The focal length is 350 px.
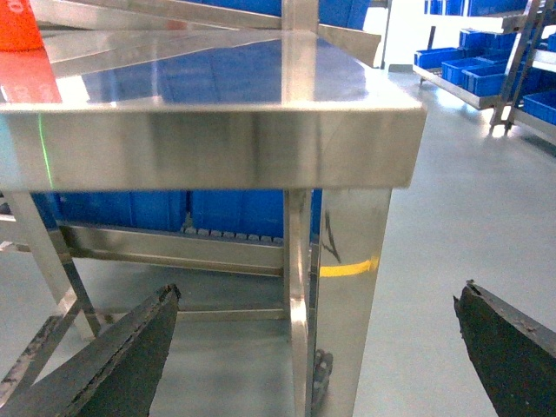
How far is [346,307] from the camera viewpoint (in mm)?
236

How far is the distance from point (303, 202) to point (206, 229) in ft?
1.13

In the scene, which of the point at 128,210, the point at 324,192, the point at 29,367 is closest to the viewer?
the point at 324,192

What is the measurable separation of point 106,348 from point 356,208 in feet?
0.52

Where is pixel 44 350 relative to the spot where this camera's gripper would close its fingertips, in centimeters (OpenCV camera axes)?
(-52.1, 26.7, 64.1)

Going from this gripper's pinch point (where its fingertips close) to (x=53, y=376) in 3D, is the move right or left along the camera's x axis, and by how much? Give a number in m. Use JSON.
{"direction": "left", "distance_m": 0.054}

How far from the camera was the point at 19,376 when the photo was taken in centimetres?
67.2

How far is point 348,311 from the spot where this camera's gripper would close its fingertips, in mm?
147

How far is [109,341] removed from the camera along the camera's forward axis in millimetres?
77

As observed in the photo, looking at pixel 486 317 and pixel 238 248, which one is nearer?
pixel 486 317

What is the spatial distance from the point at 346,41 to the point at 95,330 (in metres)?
0.99

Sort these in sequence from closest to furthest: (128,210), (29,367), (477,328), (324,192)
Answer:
(477,328) < (324,192) < (29,367) < (128,210)

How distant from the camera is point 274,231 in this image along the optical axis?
1.00m

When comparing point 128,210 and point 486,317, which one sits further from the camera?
point 128,210

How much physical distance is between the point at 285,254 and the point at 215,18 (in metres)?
0.55

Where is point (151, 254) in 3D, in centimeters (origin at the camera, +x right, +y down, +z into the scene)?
(-32.6, 9.5, 85.9)

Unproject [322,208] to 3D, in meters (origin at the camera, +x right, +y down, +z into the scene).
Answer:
(0.024, -0.005, 0.212)

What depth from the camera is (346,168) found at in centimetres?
18.7

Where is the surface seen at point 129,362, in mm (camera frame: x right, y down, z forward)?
(-35, 33, 78)

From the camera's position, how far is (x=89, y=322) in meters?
0.94

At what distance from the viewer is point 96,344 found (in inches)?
2.96

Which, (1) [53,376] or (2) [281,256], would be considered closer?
(1) [53,376]

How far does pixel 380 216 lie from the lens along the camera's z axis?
0.683 ft

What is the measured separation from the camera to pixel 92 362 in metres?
0.07

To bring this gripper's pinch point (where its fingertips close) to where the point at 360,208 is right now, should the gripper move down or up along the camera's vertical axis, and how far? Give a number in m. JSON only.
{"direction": "up", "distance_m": 0.027}

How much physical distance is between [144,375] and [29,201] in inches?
32.62

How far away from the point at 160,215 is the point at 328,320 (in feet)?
2.63
